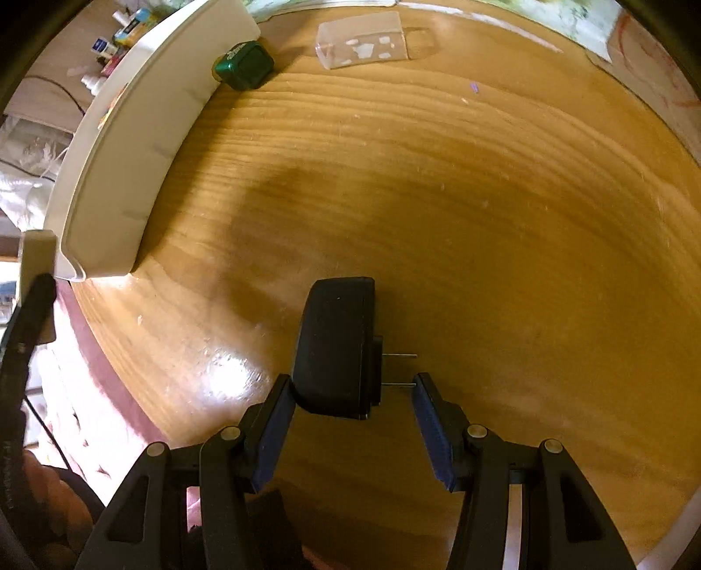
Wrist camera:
Prompt: Find the distance between the surface at x=188, y=294 and the camera.
Response: 174 mm

Prompt: How much distance separates the camera from the surface at x=176, y=255?
Response: 177 mm

Prompt: is the surface at x=515, y=174 nearer to camera compared to the surface at x=210, y=253
Write 1 for yes and 0 for no.
Response: 1

